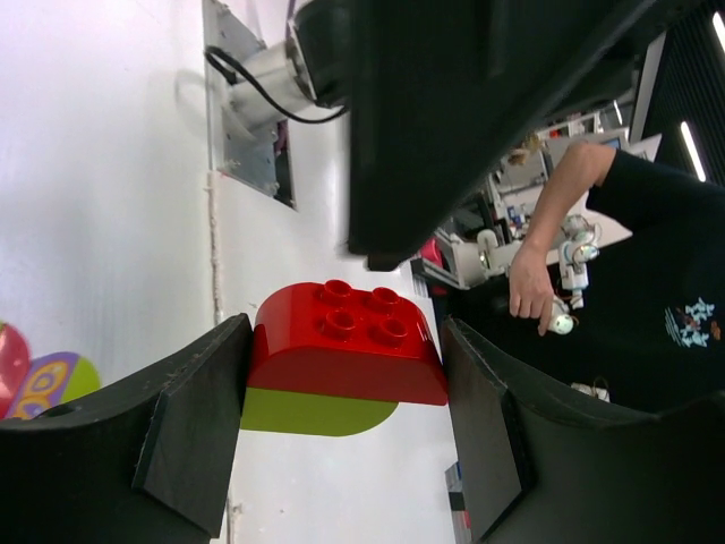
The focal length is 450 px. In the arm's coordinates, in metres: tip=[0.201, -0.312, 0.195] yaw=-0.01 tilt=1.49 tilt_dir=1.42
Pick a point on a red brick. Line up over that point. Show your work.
Red brick: at (346, 346)
Going straight down, the gripper lands at: (346, 327)
Error right in the picture ≈ -0.015 m
Error up in the picture ≈ -0.014 m
Picture right, in the arm's axes = (cos(yaw), sin(yaw)) = (cos(-0.01), sin(-0.01)) = (1.000, -0.010)
Picture up, in the arm's axes = (-sin(yaw), cos(yaw)) = (0.010, 1.000)
Move = error right × picture right + error up × picture up = -0.015 × (1.000, -0.010) + (-0.014) × (0.010, 1.000) = (-0.015, -0.014) m
Goal = tip + move = (0.201, -0.312) + (-0.015, -0.014) = (0.186, -0.326) m
Length of the move = √((-0.015)² + (-0.014)²) = 0.021 m
Lined up before moving (within 0.02 m)? 0.021 ≥ 0.02, so no
